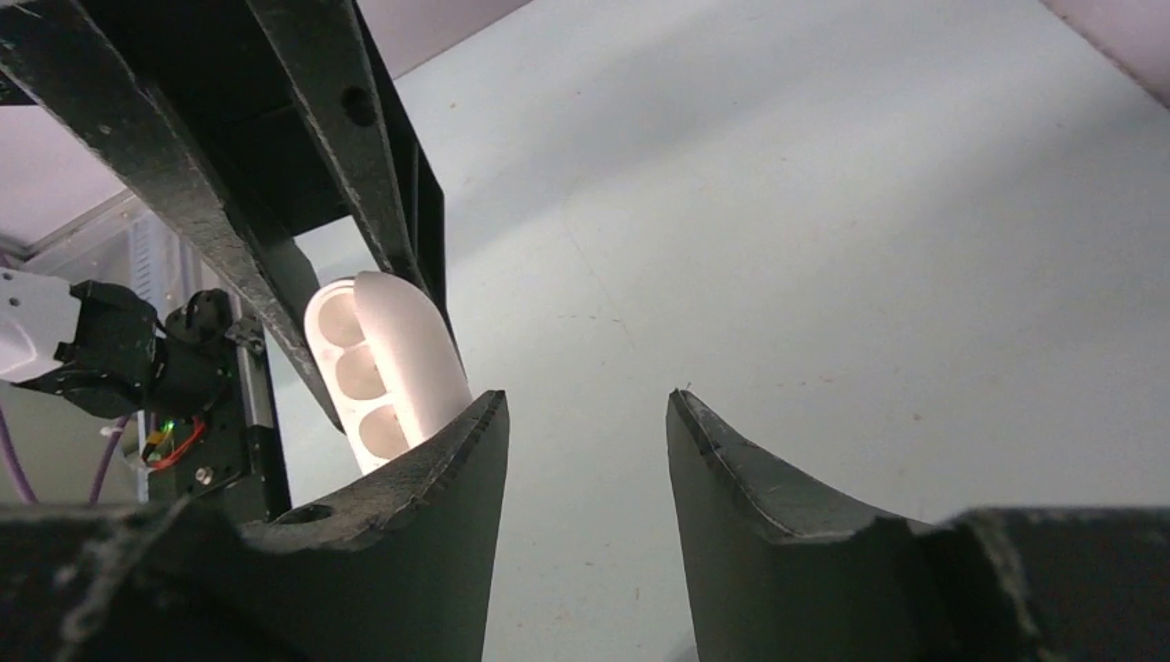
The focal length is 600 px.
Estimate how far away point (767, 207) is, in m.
0.454
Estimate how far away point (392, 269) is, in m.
0.160
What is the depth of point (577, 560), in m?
0.404
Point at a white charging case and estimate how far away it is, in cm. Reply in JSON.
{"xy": [375, 330], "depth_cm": 14.1}
